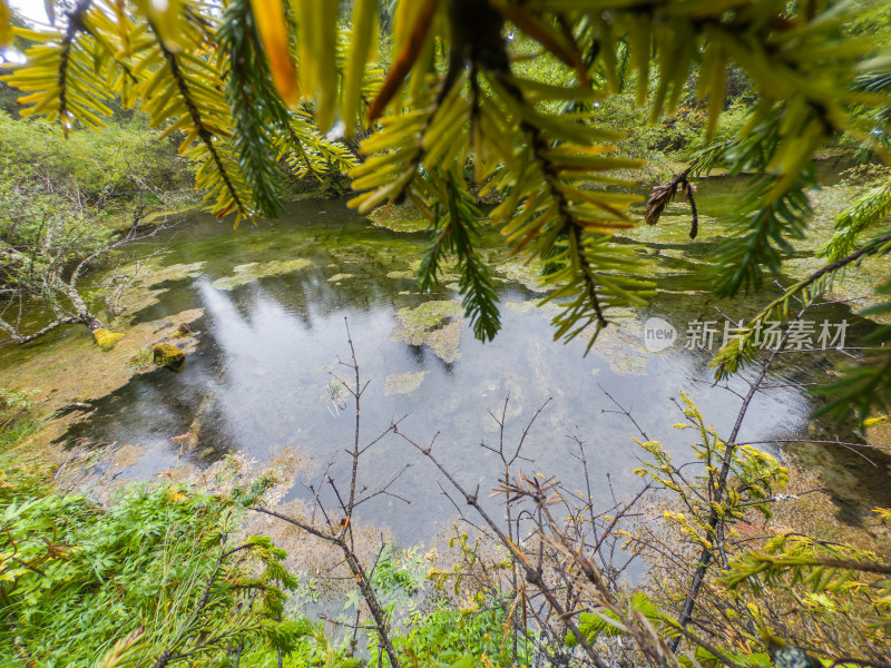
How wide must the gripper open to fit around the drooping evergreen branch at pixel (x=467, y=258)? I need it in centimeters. 4.5cm
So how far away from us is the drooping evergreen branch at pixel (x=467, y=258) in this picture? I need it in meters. Close to 0.294m.
